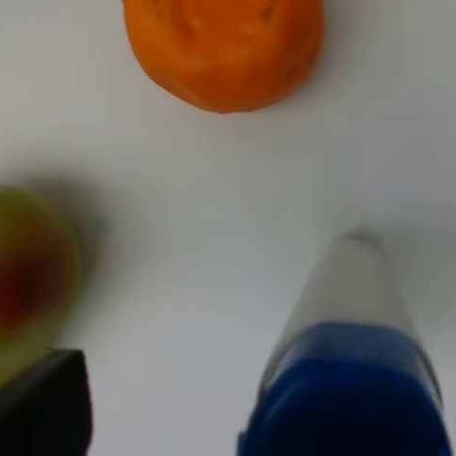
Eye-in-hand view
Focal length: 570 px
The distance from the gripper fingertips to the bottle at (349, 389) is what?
The distance separating the bottle at (349, 389) from the fingertips is 38 millimeters.
